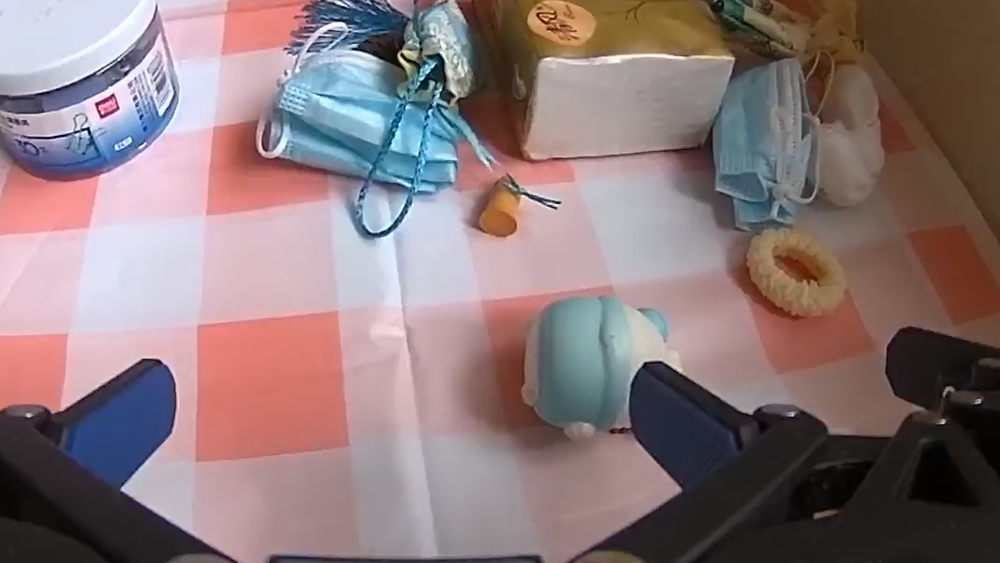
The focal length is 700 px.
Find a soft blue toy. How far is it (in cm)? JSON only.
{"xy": [586, 348], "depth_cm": 20.8}
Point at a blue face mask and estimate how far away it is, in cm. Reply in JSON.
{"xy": [763, 127], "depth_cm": 28.4}
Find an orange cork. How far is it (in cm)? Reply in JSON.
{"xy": [497, 216], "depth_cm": 28.3}
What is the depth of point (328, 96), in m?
0.281
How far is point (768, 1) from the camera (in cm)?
34.3
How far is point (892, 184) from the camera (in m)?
0.308
